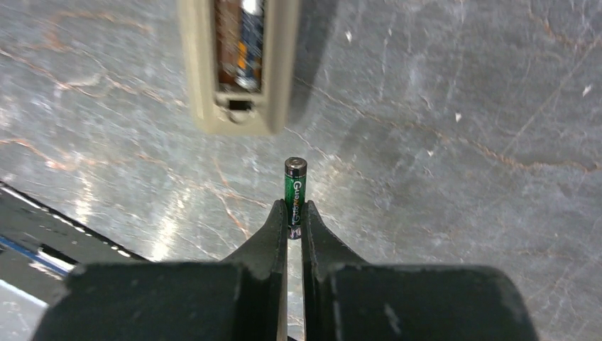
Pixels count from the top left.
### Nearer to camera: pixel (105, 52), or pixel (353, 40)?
pixel (353, 40)

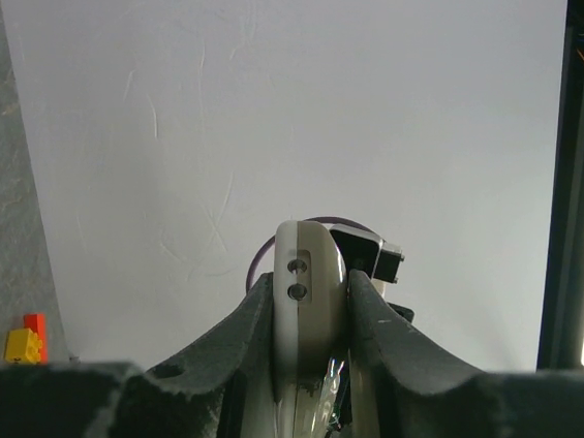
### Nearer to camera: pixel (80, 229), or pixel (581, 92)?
pixel (80, 229)

